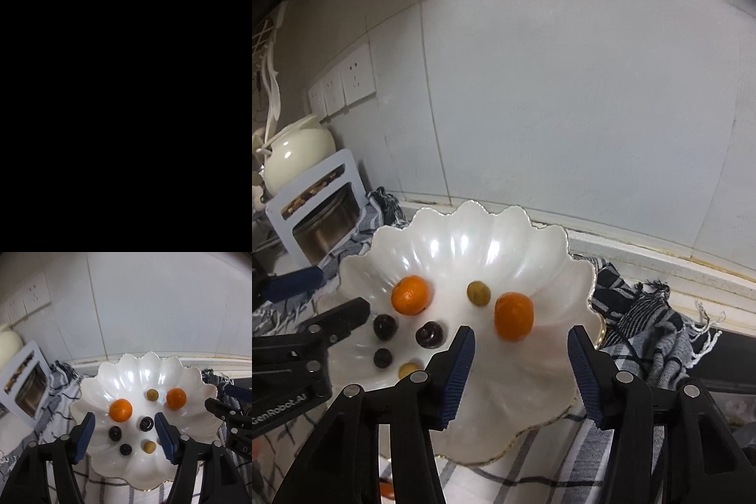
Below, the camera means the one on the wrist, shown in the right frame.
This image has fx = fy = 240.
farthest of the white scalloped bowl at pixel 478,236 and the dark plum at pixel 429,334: the white scalloped bowl
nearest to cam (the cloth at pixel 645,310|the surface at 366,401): the surface at 366,401
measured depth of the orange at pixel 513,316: 205 millimeters
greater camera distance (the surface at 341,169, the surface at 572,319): the surface at 341,169
